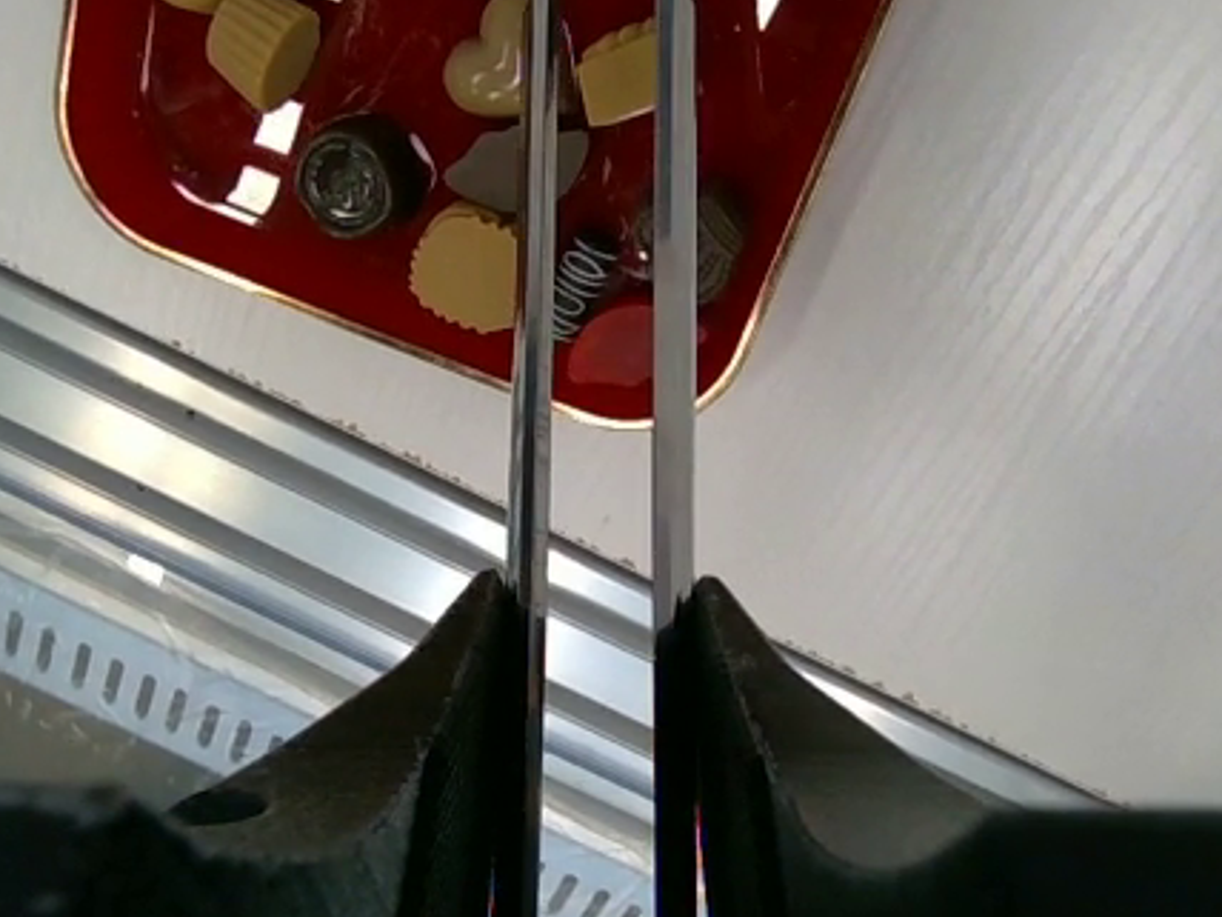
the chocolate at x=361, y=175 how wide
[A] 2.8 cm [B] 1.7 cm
A
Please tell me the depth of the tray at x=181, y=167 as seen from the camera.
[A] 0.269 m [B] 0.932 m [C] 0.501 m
A
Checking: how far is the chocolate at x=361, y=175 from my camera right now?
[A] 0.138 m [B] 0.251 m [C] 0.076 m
B
